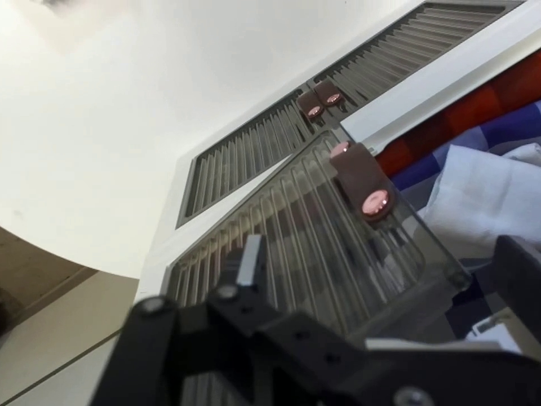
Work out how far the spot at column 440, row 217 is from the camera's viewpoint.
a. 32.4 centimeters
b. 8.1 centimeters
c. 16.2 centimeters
a
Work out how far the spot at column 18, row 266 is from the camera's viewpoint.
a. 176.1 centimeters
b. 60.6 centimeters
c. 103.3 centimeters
a
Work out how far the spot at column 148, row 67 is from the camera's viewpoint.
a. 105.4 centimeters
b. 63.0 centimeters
b
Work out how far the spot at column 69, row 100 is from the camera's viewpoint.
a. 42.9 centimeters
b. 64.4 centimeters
b
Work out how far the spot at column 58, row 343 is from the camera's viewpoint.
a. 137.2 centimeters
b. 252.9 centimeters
a
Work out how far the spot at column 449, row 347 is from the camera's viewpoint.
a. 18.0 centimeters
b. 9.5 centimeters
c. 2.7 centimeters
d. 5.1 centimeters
b
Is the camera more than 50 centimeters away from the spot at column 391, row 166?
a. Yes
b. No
b
